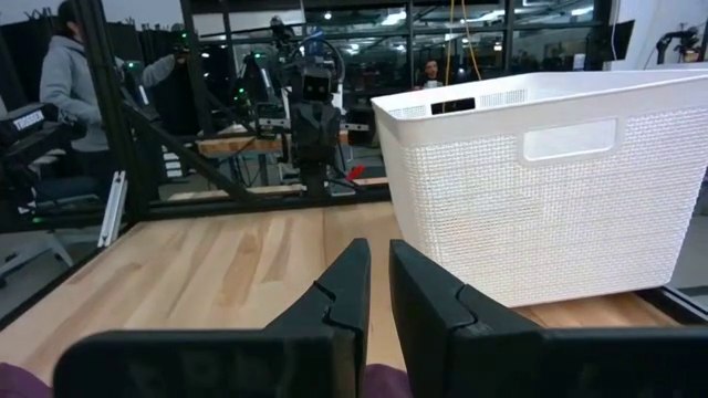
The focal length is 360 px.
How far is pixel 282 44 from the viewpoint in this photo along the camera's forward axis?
2.122 ft

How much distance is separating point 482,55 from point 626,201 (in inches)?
178.01

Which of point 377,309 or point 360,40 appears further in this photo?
point 360,40

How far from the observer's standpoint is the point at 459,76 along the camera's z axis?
4371 mm

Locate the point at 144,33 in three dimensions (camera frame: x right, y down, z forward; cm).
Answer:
(-178.2, -140.9, 306.9)

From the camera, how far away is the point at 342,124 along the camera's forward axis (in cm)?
57.8

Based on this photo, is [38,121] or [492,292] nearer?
[492,292]

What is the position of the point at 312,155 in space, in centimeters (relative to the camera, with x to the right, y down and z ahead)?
(-7.8, -8.4, 72.3)

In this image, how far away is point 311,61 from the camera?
1.905 ft

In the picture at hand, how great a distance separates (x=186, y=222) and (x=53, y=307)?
11.27 inches

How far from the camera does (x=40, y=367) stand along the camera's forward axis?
14.14 inches

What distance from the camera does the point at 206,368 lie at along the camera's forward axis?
0.114 feet

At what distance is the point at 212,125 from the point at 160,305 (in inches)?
78.45

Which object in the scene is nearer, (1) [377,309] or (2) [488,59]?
(1) [377,309]

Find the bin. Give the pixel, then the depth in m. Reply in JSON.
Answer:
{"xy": [553, 189], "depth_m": 0.330}

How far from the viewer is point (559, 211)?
0.339m

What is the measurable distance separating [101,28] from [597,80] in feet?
2.637

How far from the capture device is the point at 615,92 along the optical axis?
11.59 inches

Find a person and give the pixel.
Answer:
[72, 66]
